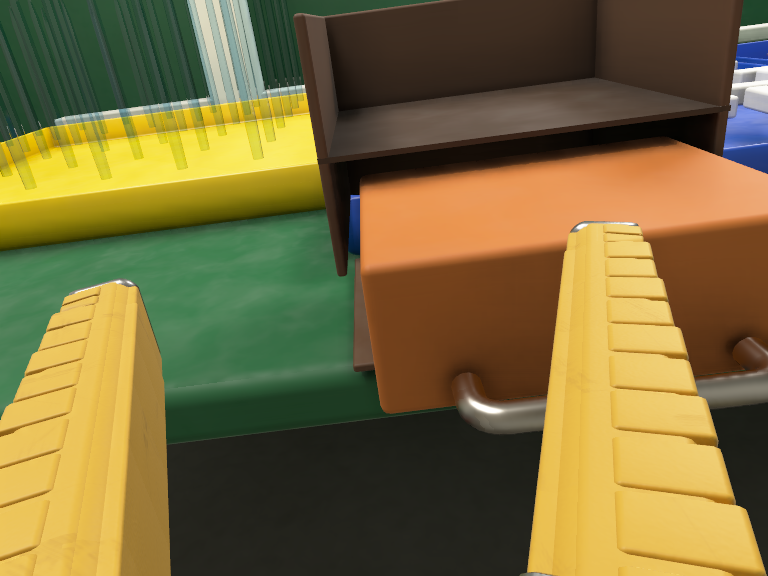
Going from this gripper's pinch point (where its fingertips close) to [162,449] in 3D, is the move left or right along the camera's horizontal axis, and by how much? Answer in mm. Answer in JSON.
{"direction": "left", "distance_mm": 41}

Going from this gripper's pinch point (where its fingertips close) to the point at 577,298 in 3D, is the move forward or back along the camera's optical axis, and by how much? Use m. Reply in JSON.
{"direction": "back", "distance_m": 0.049}

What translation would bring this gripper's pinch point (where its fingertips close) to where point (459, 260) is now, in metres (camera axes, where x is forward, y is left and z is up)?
(0.036, -0.035, 0.012)

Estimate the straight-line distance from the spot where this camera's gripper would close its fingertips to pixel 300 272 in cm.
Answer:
36.7

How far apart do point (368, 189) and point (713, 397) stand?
0.600 ft

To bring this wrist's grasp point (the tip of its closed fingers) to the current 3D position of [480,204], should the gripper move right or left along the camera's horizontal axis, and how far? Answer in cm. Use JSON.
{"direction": "right", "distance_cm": 5.1}

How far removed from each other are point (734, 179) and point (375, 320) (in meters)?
0.166

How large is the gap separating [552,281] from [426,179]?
11.5cm

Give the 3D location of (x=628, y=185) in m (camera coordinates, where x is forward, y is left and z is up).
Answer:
(0.252, -0.109, 0.046)

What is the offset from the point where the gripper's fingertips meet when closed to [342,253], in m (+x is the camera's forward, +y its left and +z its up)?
(0.156, 0.016, 0.021)

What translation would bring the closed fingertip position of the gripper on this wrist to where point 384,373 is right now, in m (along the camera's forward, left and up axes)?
(0.055, -0.008, -0.032)

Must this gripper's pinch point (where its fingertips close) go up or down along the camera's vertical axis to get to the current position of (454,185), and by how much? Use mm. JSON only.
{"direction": "up", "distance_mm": 53}

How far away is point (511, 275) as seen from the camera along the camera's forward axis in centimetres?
20.8

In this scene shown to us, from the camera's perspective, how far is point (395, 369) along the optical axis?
223mm

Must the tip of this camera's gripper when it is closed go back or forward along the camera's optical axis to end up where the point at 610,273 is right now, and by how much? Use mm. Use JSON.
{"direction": "back", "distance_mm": 45}

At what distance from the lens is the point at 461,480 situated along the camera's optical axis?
1234mm

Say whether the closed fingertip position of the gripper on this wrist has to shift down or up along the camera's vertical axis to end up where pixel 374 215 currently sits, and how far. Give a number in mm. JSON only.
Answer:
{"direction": "up", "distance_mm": 34}

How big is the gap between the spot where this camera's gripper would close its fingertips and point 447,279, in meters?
0.050

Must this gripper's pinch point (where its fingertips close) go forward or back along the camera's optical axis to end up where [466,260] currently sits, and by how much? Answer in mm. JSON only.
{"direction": "forward", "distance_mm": 37}

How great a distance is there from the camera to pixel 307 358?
0.388 m
